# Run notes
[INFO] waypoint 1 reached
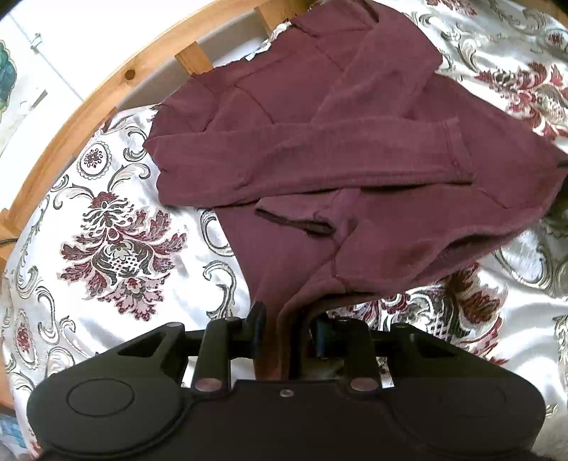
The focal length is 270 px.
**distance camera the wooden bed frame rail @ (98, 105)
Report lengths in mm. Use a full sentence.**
The camera is separated from the wooden bed frame rail @ (98, 105) by 330 mm.

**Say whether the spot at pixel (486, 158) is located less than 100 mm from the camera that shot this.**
No.

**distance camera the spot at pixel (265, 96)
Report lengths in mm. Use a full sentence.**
Relative to the camera, the spot at pixel (265, 96) sits at a depth of 315 mm.

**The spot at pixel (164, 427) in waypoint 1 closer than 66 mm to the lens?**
Yes.

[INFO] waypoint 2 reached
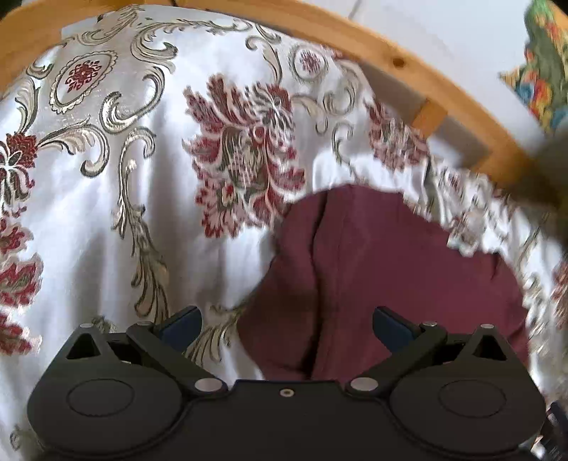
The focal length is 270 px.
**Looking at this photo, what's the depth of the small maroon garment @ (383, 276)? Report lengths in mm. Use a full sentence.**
Seen from the camera, the small maroon garment @ (383, 276) lies at a depth of 271 mm.

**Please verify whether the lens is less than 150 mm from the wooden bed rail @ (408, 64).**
No.

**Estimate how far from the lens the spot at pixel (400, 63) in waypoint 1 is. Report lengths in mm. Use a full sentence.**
The distance from the camera to the spot at pixel (400, 63) in waypoint 1 is 259 mm.

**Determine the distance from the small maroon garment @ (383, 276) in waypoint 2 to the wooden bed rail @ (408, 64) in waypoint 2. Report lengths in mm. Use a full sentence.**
The real-world distance between the small maroon garment @ (383, 276) in waypoint 2 and the wooden bed rail @ (408, 64) in waypoint 2 is approximately 354 mm.

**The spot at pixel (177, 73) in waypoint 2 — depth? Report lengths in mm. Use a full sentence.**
Looking through the camera, the spot at pixel (177, 73) in waypoint 2 is about 192 mm away.

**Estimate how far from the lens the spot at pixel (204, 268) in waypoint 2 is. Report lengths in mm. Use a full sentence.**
In camera coordinates, the spot at pixel (204, 268) in waypoint 2 has a depth of 203 mm.

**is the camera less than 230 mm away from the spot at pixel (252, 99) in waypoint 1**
No.

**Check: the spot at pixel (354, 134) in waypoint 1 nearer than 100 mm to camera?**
No.

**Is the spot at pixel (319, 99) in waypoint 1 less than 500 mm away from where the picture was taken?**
Yes.

